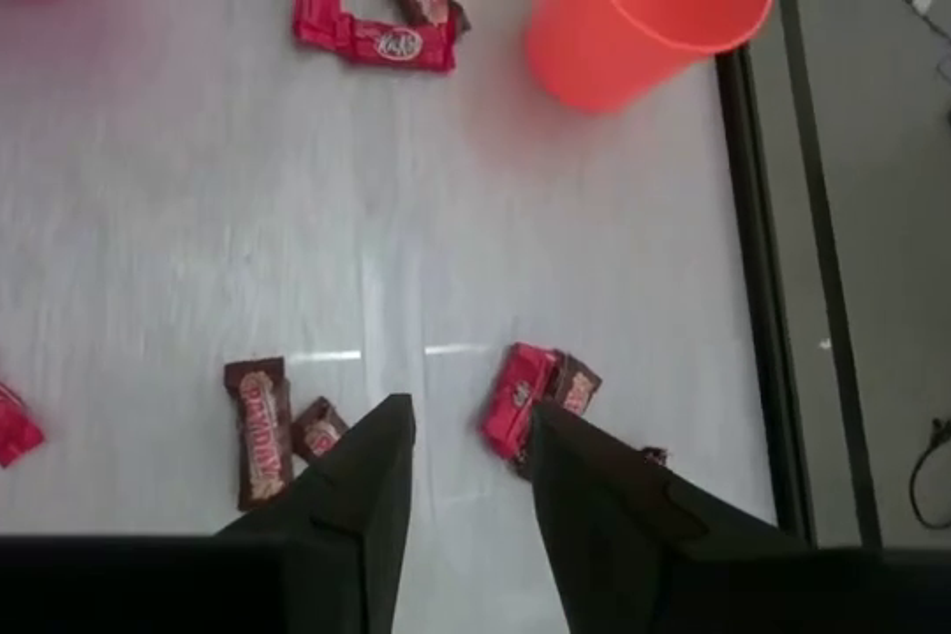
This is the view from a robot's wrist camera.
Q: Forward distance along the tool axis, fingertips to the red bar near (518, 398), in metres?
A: 0.256 metres
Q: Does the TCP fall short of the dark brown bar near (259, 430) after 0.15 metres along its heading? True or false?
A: true
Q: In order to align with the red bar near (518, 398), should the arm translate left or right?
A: right
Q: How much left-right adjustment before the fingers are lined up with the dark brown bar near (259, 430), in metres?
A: left: 0.108 metres
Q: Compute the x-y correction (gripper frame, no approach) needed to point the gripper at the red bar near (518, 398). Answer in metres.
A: right: 0.058 metres, then down: 0.136 metres
